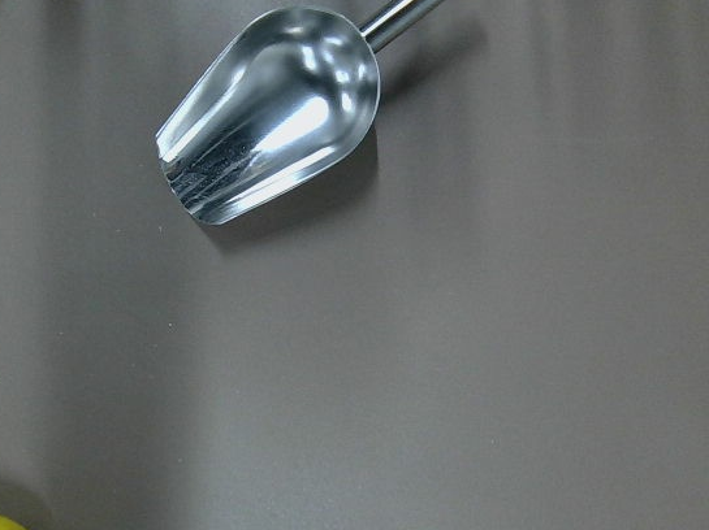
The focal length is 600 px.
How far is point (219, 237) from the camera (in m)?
0.386
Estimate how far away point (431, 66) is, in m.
0.385
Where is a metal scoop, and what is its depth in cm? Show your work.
Pixel: (282, 105)
Edge pixels: (242, 33), (363, 137)
Size in pixels = √((363 - 242)² + (137 - 33)²) = 160 px
Physical size ≈ 9.3 cm
Depth = focal length · physical size / size in pixels = 600 · 9.3 / 160 = 34.9 cm
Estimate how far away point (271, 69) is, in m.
0.353
